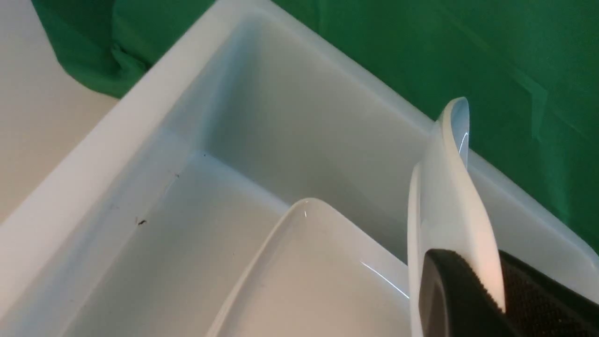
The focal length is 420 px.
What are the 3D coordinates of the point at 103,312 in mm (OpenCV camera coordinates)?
(-129, 91, 277)

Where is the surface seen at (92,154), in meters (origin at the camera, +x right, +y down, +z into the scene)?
(-0.089, -0.008, 0.181)

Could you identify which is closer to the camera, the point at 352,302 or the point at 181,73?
the point at 181,73

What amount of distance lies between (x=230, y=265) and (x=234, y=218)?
0.044 meters

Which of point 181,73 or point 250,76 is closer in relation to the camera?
point 181,73

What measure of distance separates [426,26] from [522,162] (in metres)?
0.145

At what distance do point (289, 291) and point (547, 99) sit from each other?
0.244m

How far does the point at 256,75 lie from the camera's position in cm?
33.8

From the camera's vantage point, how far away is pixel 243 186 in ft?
1.316

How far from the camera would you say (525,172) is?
36.8 cm

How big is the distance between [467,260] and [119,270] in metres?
0.259

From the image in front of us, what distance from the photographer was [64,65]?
1.241 ft

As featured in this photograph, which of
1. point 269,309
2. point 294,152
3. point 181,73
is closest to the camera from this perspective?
point 181,73

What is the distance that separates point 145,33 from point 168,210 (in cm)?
16.7

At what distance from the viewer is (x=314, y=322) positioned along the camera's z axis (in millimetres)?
311

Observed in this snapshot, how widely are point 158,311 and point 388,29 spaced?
0.878 feet

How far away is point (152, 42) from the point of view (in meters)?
0.389

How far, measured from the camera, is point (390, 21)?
1.057 feet

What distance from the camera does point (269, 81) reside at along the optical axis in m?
0.337

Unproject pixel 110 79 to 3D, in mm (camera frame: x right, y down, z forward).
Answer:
(-173, -86, 385)

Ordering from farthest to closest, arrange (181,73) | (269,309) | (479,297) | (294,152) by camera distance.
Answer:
(294,152) → (269,309) → (181,73) → (479,297)

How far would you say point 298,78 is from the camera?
0.330m

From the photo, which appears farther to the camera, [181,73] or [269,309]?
[269,309]
